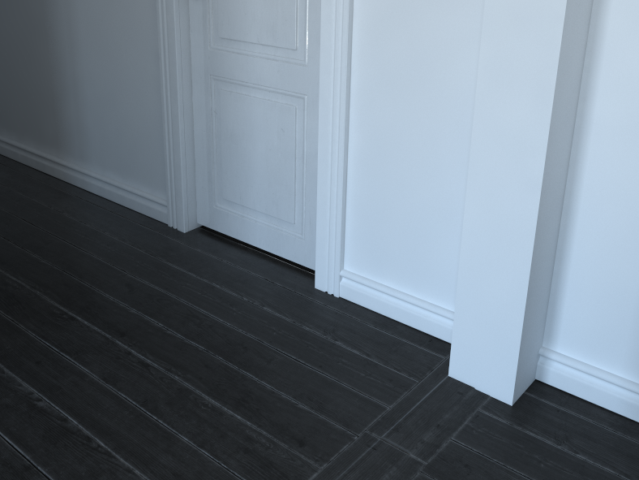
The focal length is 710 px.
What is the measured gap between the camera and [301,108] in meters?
2.81

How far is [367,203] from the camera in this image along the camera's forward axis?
8.78 feet

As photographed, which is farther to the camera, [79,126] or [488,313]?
[79,126]

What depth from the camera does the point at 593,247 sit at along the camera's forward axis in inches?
86.2

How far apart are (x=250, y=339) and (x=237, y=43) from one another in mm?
1216

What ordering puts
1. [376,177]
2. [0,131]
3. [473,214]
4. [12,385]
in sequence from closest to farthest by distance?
[473,214]
[12,385]
[376,177]
[0,131]

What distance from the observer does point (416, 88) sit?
2382 mm

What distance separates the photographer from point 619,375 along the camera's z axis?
7.49 feet

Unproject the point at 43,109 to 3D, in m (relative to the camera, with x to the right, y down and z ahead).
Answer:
(-1.56, -0.74, 3.93)

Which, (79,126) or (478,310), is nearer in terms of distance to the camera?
(478,310)

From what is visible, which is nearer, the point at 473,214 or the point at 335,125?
the point at 473,214

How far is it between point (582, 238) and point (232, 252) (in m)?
1.57

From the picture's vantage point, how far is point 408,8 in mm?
2297

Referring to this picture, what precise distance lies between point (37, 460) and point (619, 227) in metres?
1.78

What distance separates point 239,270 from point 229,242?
280mm

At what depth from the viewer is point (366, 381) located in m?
2.41

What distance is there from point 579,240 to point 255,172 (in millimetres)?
1406

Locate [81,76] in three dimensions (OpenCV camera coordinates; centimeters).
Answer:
(-123, -84, 359)

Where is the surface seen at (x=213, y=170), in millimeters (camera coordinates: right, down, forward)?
(-487, -317, 3255)

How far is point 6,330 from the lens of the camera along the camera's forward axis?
2616 mm

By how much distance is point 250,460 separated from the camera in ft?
6.79

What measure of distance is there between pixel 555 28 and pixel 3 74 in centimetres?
338

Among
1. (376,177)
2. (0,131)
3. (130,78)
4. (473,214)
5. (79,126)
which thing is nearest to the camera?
(473,214)
